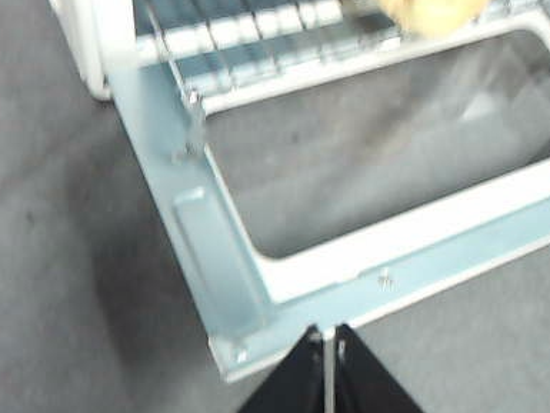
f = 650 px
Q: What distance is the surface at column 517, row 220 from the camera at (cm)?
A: 32.9
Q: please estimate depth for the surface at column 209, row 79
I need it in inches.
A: 13.8
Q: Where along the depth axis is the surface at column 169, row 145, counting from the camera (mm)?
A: 321
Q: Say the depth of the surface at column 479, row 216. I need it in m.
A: 0.327
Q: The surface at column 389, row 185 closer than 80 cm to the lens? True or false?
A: true
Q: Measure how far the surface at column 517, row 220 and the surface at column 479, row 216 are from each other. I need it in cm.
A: 2.1
